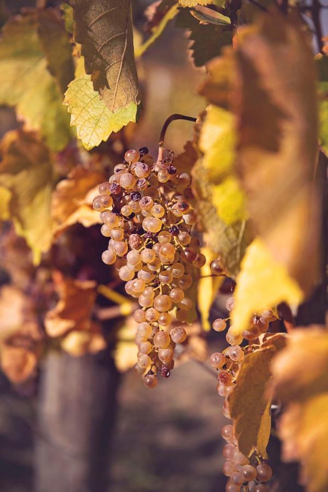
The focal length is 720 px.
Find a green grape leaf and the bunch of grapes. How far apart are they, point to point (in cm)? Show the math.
Green grape leaf: pixel (217, 226), depth ~ 48.6 cm
Bunch of grapes: pixel (152, 252), depth ~ 51.1 cm
Offset across the image ~ 4.7 cm
Depth offset = 51.1 - 48.6 = 2.5 cm
Distance = sqrt(offset across the image**2 + depth offset**2) = sqrt(4.7**2 + 2.5**2) = 5.3 cm
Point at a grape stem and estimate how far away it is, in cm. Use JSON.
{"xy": [165, 127], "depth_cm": 54.5}
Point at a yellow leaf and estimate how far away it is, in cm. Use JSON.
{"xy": [252, 401], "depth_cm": 50.0}
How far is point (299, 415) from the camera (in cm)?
38.9
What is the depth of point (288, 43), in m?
0.39
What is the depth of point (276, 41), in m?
0.39
